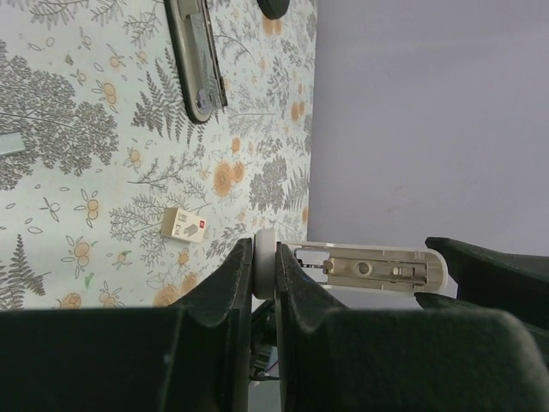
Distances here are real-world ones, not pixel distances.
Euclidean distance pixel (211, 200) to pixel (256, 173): 5.1 inches.
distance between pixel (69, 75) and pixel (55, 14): 1.5 inches.
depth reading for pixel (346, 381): 1.3 inches.
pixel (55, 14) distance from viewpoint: 9.1 inches.
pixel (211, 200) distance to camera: 16.8 inches.
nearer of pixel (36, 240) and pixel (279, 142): Pixel (36, 240).
